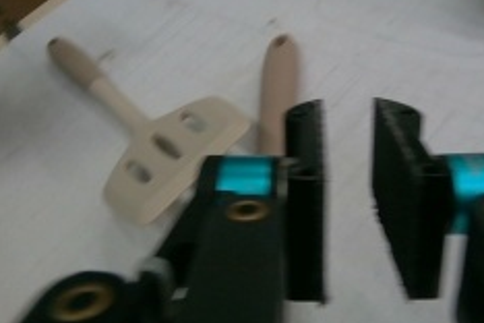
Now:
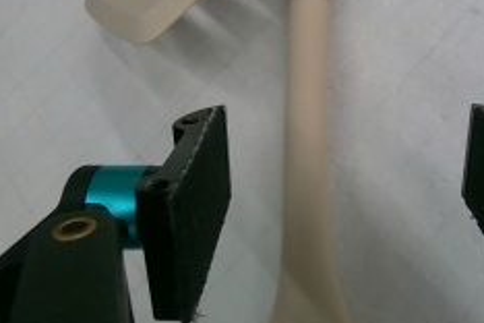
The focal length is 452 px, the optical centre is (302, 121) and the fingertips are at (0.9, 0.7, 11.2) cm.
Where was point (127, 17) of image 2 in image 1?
[133, 204]
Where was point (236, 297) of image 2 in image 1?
out of view
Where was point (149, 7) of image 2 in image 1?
[150, 196]
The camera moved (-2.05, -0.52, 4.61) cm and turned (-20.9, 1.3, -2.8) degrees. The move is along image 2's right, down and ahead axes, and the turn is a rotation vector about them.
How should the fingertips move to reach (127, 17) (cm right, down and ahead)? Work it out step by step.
Same point in image 1: (133, 204)
Lens distortion: small, but the shift is too small to rely on once the turn is undone
Estimated depth ~ 13.9 cm
Right of the camera = (x - centre x) * depth / focal length = (127 - 302) * 13.9 / 452 = -5.4 cm
Down from the camera = (y - centre y) * depth / focal length = (17 - 121) * 13.9 / 452 = -3.2 cm
From the fingertips = (right, down, depth) - fingertips = (-5.4, -3.2, 13.9) - (0.9, 0.7, 11.2) = (-6.3, -3.9, 2.7) cm
Between the fingers? no
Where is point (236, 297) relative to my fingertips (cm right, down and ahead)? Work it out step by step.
Same point in image 1: out of view, so can't triangulate
Estimated depth ~ 14.0 cm
Right of the camera = (x - centre x) * depth / focal length = (236 - 302) * 14.0 / 452 = -2.0 cm
Down from the camera = (y - centre y) * depth / focal length = (297 - 121) * 14.0 / 452 = 5.5 cm
From the fingertips = (right, down, depth) - fingertips = (-2.0, 5.5, 14.0) - (0.9, 0.7, 11.2) = (-2.9, 4.8, 2.8) cm
Between the fingers? no
